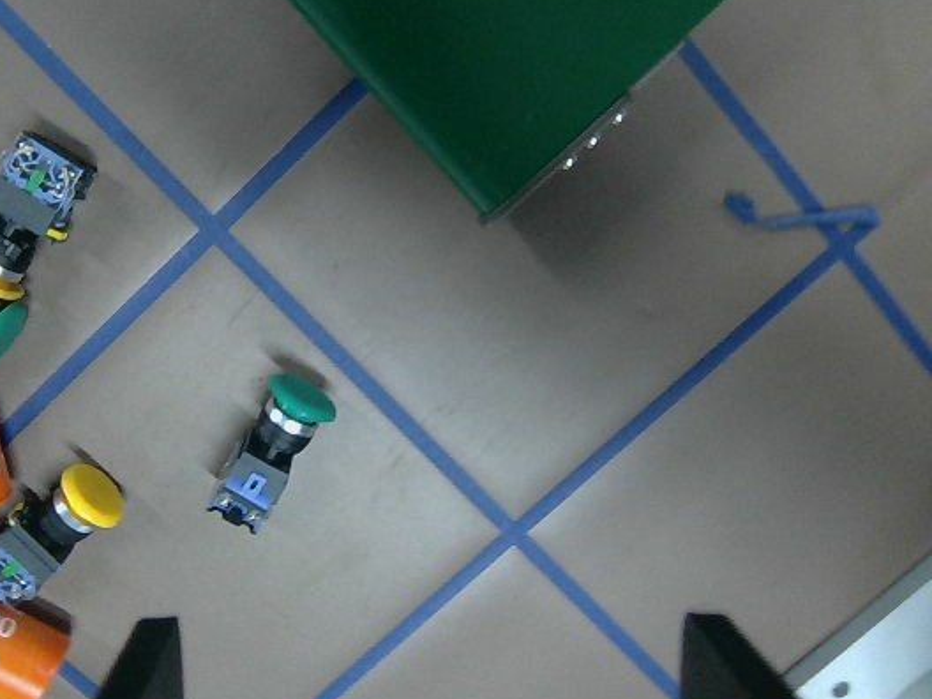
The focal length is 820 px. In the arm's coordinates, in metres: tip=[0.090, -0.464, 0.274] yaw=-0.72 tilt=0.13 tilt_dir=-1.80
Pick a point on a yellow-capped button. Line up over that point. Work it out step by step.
Yellow-capped button: at (90, 493)
Going straight down, the gripper lands at: (363, 327)
Gap right in the picture ~ -0.142 m
Gap up in the picture ~ -0.078 m
Picture right, in the arm's axes = (cos(yaw), sin(yaw)) = (cos(-0.72), sin(-0.72)) = (0.752, -0.659)
Picture up, in the arm's axes = (-sin(yaw), cos(yaw)) = (0.659, 0.752)
Move = gap right * picture right + gap up * picture up = -0.142 * (0.752, -0.659) + (-0.078) * (0.659, 0.752) = (-0.158, 0.035) m
Target = tip + move = (0.090, -0.464) + (-0.158, 0.035) = (-0.068, -0.429) m
Length of the move = sqrt((-0.158)**2 + 0.035**2) = 0.162 m
Lined up already (within 0.02 m)? 0.162 >= 0.02, so no
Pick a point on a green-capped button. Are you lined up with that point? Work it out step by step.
Green-capped button: at (302, 399)
Going straight down, the gripper lands at: (363, 327)
Gap right in the picture ~ -0.032 m
Gap up in the picture ~ -0.028 m
Picture right, in the arm's axes = (cos(yaw), sin(yaw)) = (cos(-0.72), sin(-0.72)) = (0.752, -0.659)
Picture up, in the arm's axes = (-sin(yaw), cos(yaw)) = (0.659, 0.752)
Move = gap right * picture right + gap up * picture up = -0.032 * (0.752, -0.659) + (-0.028) * (0.659, 0.752) = (-0.043, 0.000) m
Target = tip + move = (0.090, -0.464) + (-0.043, 0.000) = (0.047, -0.464) m
Length of the move = sqrt((-0.043)**2 + 0.000**2) = 0.043 m
Lined up (within 0.02 m)? 0.043 >= 0.02, so no
